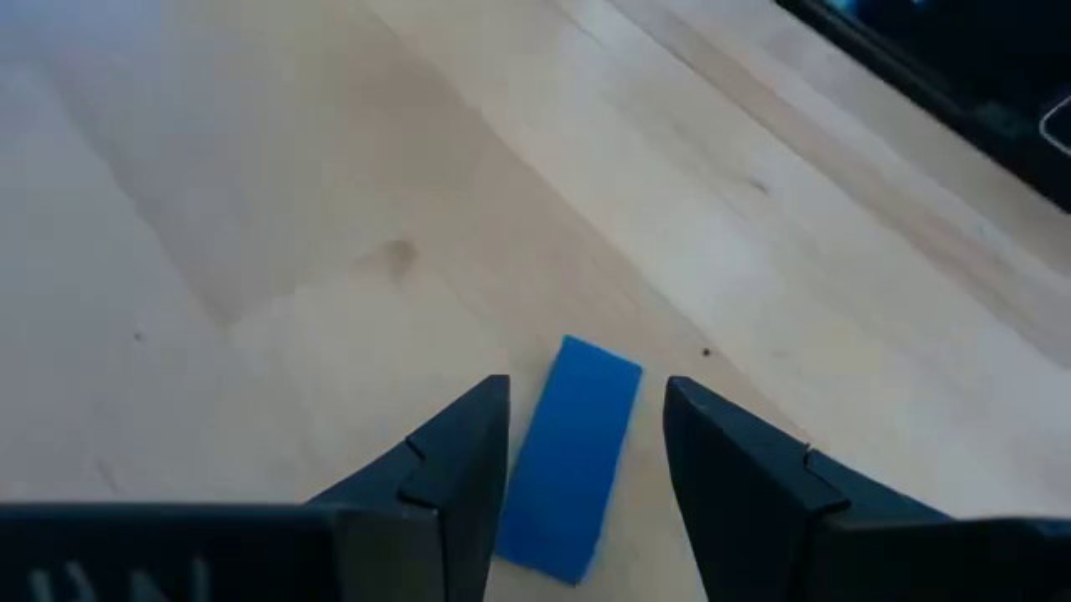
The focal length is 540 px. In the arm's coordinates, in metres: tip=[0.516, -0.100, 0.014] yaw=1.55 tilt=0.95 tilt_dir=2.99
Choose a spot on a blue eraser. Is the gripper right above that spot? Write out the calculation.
Blue eraser: pixel (569, 455)
Where the gripper would land: (577, 421)
Gap right in the picture ~ -0.002 m
Gap up in the picture ~ -0.007 m
Picture right, in the arm's axes = (cos(yaw), sin(yaw)) = (cos(1.55), sin(1.55)) = (0.021, 1.000)
Picture up, in the arm's axes = (-sin(yaw), cos(yaw)) = (-1.000, 0.021)
Move = gap right * picture right + gap up * picture up = -0.002 * (0.021, 1.000) + (-0.007) * (-1.000, 0.021) = (0.007, -0.002) m
Goal = tip + move = (0.516, -0.100) + (0.007, -0.002) = (0.523, -0.102) m
Length of the move = sqrt(0.007**2 + (-0.002)**2) = 0.007 m
Lined up (within 0.02 m)? 0.007 < 0.02, so yes
